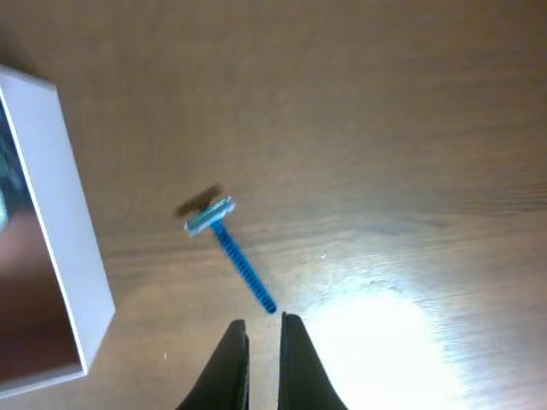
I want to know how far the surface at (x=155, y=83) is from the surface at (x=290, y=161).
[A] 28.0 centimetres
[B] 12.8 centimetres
[B] 12.8 centimetres
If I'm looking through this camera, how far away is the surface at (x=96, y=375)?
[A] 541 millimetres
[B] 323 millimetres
[B] 323 millimetres
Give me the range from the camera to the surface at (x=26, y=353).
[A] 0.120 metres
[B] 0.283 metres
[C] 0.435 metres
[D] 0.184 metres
[B] 0.283 metres
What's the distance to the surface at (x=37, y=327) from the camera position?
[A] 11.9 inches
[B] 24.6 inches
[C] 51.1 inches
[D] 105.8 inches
[A] 11.9 inches
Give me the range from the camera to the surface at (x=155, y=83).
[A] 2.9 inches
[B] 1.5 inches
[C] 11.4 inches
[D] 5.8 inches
[C] 11.4 inches
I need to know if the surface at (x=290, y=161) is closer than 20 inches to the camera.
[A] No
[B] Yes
[B] Yes
